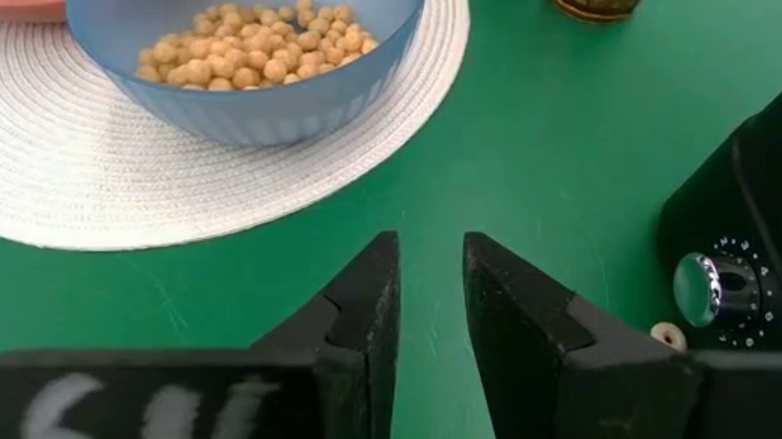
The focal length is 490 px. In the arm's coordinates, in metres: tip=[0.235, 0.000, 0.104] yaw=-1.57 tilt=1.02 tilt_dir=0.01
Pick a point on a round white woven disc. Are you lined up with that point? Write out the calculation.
Round white woven disc: pixel (41, 160)
Where the gripper would land, going straight down: (409, 381)
Error right in the picture ≈ -0.192 m
Error up in the picture ≈ 0.107 m
Picture right, in the arm's axes = (cos(yaw), sin(yaw)) = (cos(-1.57), sin(-1.57)) = (0.001, -1.000)
Picture up, in the arm's axes = (-sin(yaw), cos(yaw)) = (1.000, 0.001)
Move = error right × picture right + error up × picture up = -0.192 × (0.001, -1.000) + 0.107 × (1.000, 0.001) = (0.107, 0.192) m
Target = tip + move = (0.235, 0.000) + (0.107, 0.192) = (0.342, 0.192) m
Distance to move = √(0.107² + 0.192²) = 0.220 m
Lined up (within 0.02 m)? 0.220 ≥ 0.02, so no
